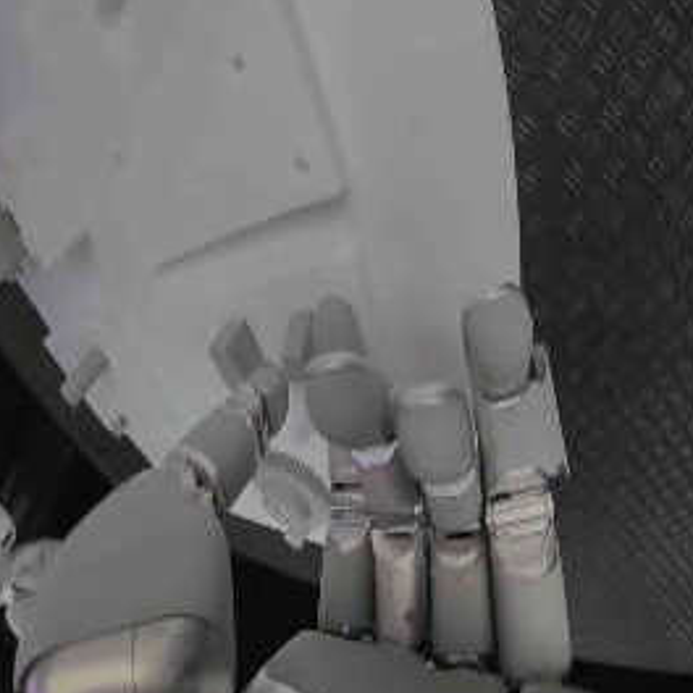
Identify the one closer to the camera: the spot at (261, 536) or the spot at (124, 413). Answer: spot at (124, 413)
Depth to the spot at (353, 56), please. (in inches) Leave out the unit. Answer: 3
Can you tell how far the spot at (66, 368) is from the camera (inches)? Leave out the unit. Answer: 11
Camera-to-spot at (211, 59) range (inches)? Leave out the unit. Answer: 4
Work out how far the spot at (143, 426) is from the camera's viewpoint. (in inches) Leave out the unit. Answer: 11
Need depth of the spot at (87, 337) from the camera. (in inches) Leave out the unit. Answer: 8
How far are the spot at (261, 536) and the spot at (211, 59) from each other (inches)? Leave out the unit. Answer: 14
